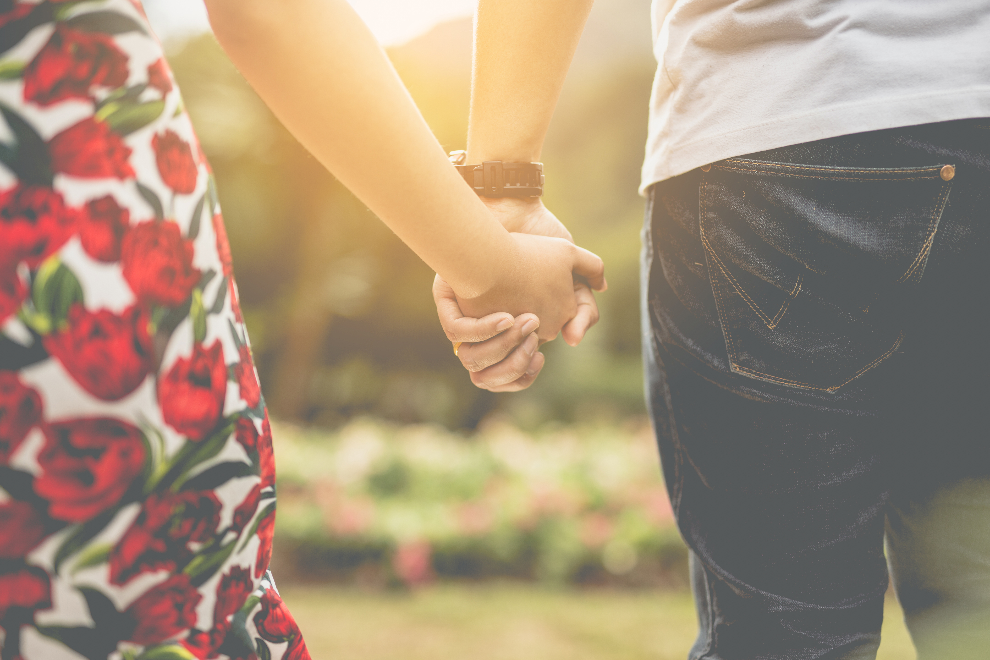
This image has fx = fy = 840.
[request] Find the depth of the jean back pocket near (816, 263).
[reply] ~0.519 m.
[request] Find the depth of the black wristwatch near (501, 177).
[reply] ~0.650 m.
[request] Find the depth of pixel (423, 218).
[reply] ~0.500 m.
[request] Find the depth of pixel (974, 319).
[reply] ~0.511 m.
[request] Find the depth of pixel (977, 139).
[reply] ~0.478 m.
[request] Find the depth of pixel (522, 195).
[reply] ~0.661 m.
